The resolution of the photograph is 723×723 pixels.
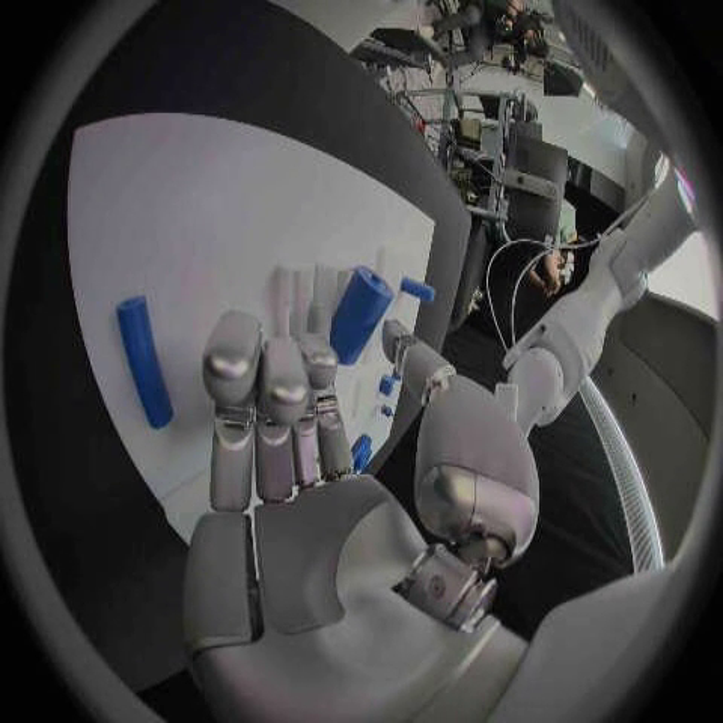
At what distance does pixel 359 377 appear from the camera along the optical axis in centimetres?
24.3

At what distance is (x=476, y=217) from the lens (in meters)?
1.077

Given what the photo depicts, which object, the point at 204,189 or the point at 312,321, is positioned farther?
the point at 312,321

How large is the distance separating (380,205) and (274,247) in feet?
0.379

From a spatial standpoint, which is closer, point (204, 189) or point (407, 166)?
point (204, 189)

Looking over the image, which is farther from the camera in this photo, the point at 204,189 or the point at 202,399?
the point at 202,399

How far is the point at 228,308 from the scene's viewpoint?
10.1 cm

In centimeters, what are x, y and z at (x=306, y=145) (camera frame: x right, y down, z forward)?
(-3.2, -11.1, 10.0)

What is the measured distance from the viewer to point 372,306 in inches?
5.90

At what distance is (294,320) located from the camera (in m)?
0.142

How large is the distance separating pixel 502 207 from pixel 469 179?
0.252 metres

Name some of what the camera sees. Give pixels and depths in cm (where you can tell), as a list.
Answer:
- longer blue rod [145, 359]
- blue cylinder [360, 315]: 15.4 cm

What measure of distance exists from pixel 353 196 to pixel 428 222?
0.594 ft

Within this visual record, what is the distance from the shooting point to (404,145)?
0.558ft

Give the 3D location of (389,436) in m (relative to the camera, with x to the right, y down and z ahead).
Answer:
(0.086, 0.157, 0.508)

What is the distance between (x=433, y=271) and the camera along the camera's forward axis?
0.358 metres

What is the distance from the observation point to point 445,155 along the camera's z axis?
0.914m

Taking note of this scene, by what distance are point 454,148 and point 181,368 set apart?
1.438m
